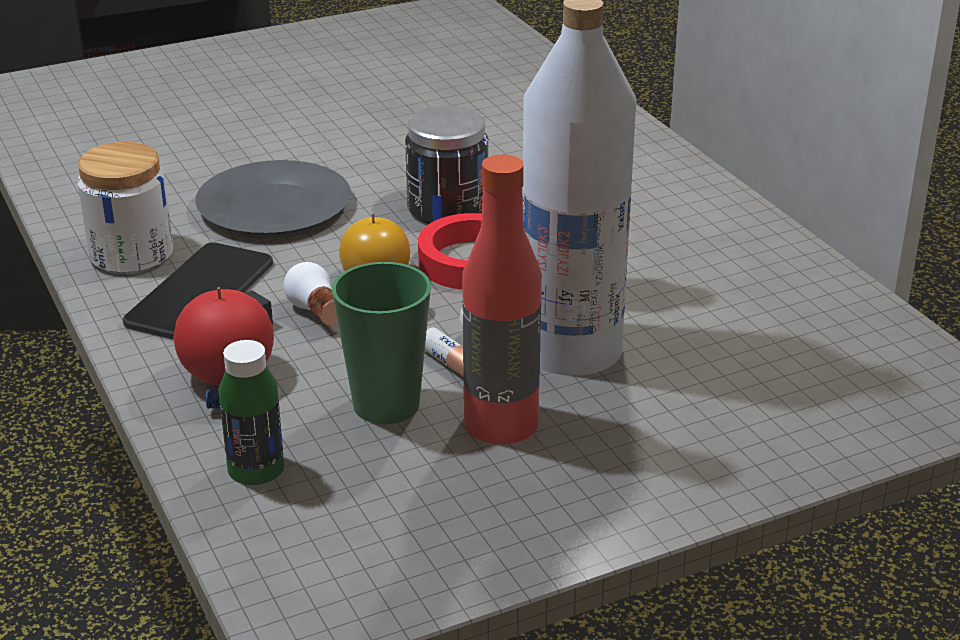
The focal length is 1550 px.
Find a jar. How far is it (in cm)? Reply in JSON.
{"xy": [445, 162], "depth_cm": 147.3}
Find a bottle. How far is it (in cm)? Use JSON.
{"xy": [501, 314], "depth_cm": 115.5}
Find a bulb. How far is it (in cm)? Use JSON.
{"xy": [311, 291], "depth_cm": 135.5}
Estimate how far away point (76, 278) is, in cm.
143.5
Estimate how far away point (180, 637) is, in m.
2.039
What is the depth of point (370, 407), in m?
1.234
